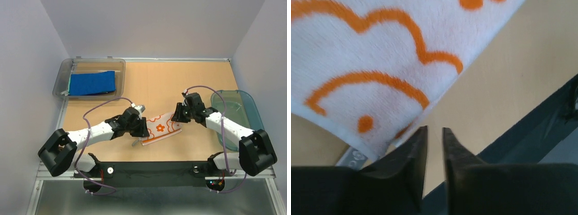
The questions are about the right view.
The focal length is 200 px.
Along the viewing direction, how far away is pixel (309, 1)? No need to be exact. 10 cm.
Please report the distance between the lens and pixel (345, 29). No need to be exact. 12 cm.
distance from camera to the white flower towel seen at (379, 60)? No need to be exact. 13 cm.
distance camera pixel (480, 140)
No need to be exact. 23 cm.
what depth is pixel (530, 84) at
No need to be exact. 24 cm.
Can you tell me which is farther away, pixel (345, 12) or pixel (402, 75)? Pixel (402, 75).
